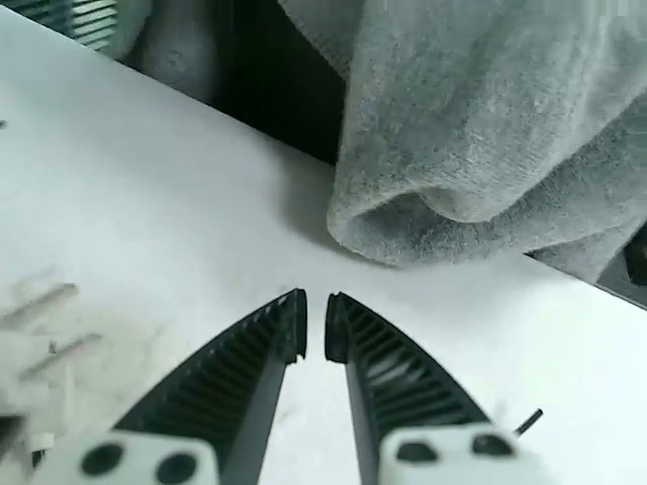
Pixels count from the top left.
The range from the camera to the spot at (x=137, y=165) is 390 mm.
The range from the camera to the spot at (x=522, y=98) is 237 mm.
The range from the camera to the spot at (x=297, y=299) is 128 mm.
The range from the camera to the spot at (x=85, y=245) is 322 mm.
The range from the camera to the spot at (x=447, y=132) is 253 mm.
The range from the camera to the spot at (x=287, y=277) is 341 mm.
